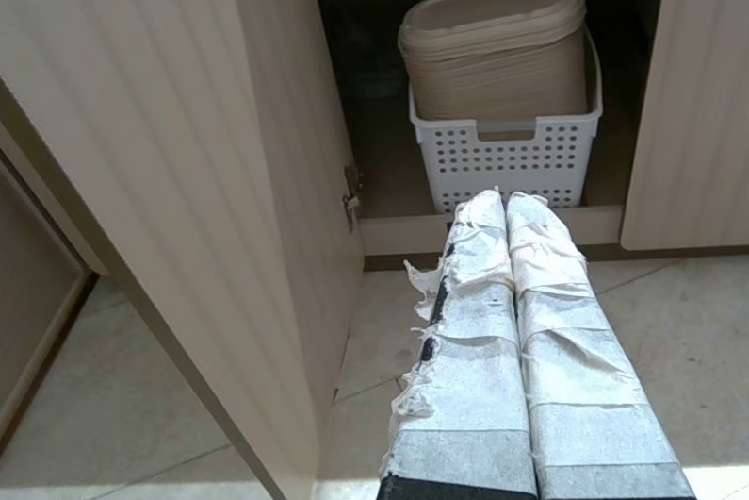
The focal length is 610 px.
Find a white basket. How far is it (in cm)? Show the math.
Pixel: (525, 156)
Edges: (424, 163), (600, 115)
Size in the image = √((600 − 424)² + (163 − 115)²) = 182 px
Actual size ≈ 24.8 cm
Distance from the camera = focal length × actual size / size in the image = 610 × 24.8 / 182 = 83.1 cm
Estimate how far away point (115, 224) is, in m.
0.355
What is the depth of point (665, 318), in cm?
89.1
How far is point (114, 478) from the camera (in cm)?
76.5
